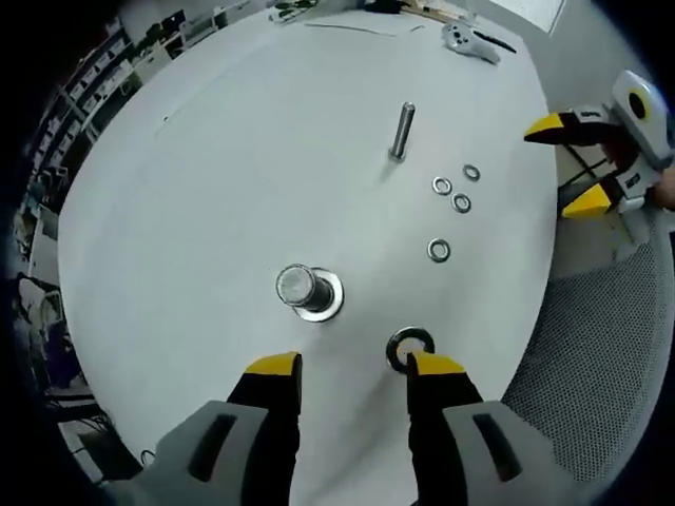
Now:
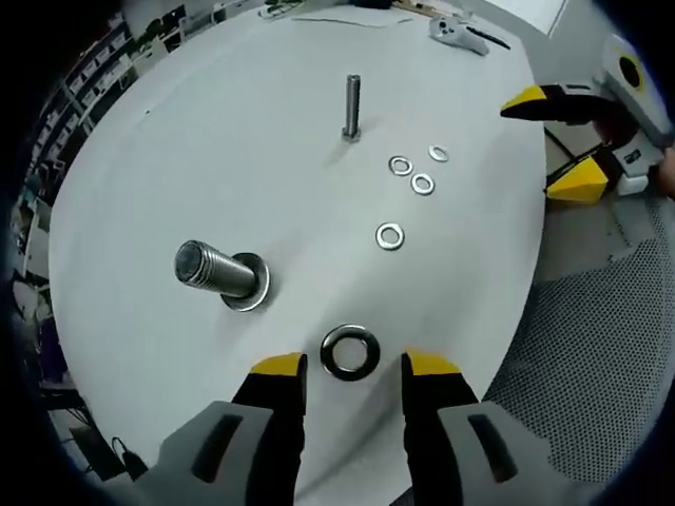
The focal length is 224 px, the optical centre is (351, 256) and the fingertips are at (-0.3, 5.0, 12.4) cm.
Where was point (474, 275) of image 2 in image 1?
[496, 283]
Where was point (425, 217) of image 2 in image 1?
[464, 232]
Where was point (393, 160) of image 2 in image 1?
[436, 180]
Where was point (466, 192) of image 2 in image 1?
[495, 207]
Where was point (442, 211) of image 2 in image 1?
[477, 225]
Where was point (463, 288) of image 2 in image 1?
[487, 294]
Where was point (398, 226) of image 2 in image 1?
[444, 241]
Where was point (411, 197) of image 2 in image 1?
[453, 214]
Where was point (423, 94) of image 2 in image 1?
[450, 111]
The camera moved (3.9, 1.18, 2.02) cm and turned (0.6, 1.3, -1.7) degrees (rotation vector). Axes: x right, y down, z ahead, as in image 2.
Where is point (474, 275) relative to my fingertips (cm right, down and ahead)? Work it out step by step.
Same point in image 1: (496, 283)
Lens distortion: too large to triangulate
Estimated depth: about 14.2 cm
Right of the camera: about 8.8 cm
Down from the camera: about 1.4 cm
Offset = (right, down, depth) - fingertips = (8.8, 1.4, 14.2) - (-0.3, 5.0, 12.4) = (9.1, -3.6, 1.8) cm
If I closed now, would that point be between the fingertips? no
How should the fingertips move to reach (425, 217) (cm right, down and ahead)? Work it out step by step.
Same point in image 1: (464, 232)
Lens distortion: too large to triangulate
Estimated depth: about 15.2 cm
Right of the camera: about 5.3 cm
Down from the camera: about -2.8 cm
Offset = (right, down, depth) - fingertips = (5.3, -2.8, 15.2) - (-0.3, 5.0, 12.4) = (5.6, -7.8, 2.8) cm
If I closed now, would that point be between the fingertips? no
